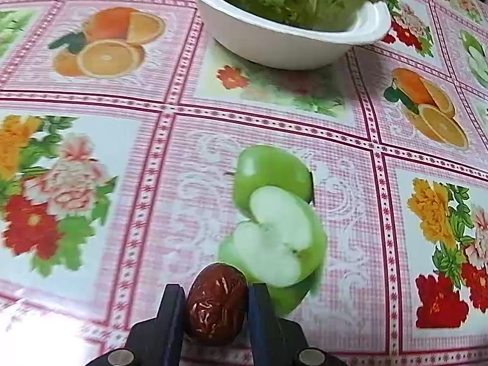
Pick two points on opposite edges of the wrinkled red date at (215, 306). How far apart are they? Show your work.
Actual size: about 3.0 cm
Edge pixels: (212, 345), (219, 263)
Size in the image = sqrt((219 - 212)^2 + (345 - 263)^2) = 82 px
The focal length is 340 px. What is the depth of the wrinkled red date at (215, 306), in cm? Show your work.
Distance = focal length * actual size / size in the image = 340 * 3.0 / 82 = 12.4 cm
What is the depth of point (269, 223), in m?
0.15
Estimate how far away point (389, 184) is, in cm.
17.0
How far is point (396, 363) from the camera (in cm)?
12.4
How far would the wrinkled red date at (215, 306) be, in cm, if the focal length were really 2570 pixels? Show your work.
Distance = focal length * actual size / size in the image = 2570 * 3.0 / 82 = 94.0 cm
